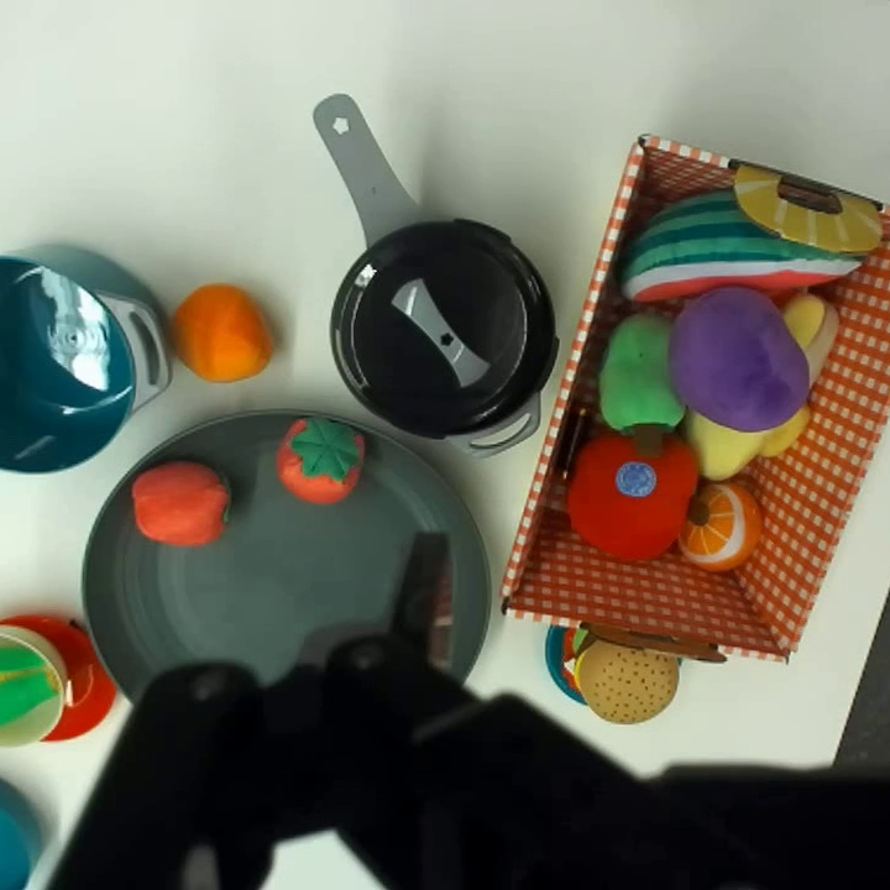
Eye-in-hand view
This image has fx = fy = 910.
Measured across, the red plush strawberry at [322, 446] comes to 48 mm.
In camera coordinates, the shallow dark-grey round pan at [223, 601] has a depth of 597 mm.
